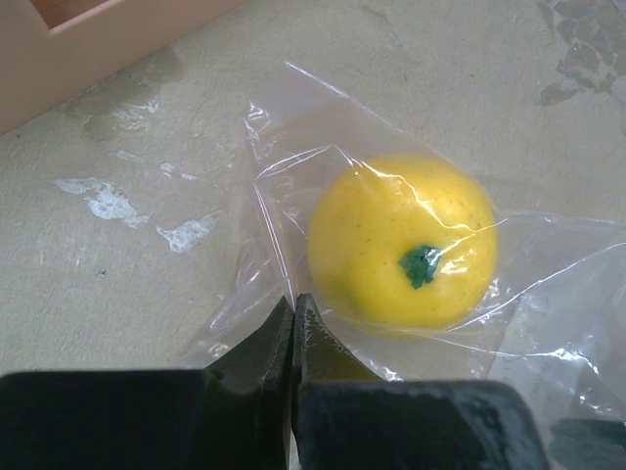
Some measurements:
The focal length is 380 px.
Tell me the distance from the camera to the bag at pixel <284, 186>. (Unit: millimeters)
196
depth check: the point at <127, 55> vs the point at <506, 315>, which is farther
point at <506, 315>
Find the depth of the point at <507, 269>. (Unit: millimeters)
227
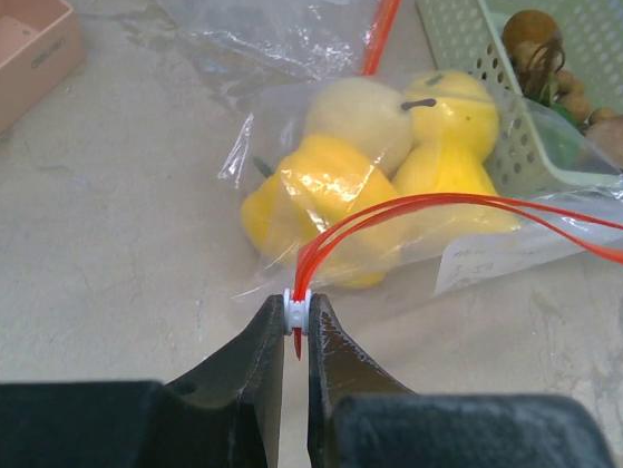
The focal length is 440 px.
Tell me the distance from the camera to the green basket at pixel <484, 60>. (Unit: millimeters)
348
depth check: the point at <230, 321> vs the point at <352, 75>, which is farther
point at <352, 75>
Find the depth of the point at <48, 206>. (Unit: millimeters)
266
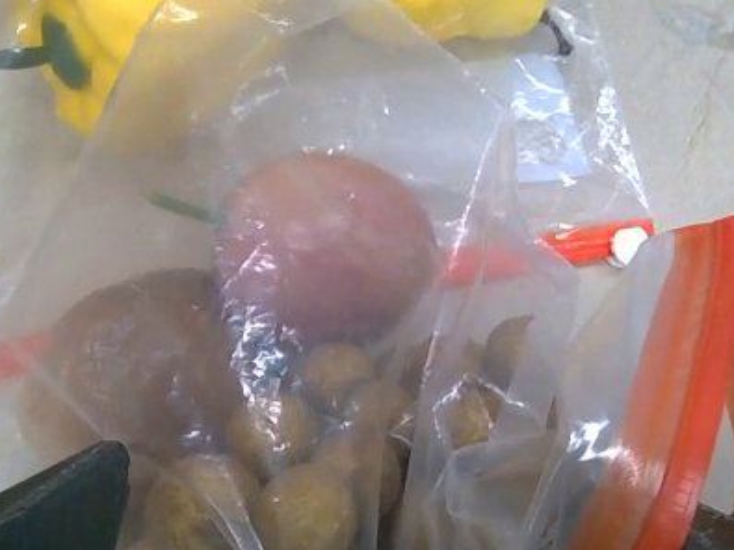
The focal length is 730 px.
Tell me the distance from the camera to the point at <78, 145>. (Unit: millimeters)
248
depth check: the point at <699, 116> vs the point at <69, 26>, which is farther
point at <699, 116>
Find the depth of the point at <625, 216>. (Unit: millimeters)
286
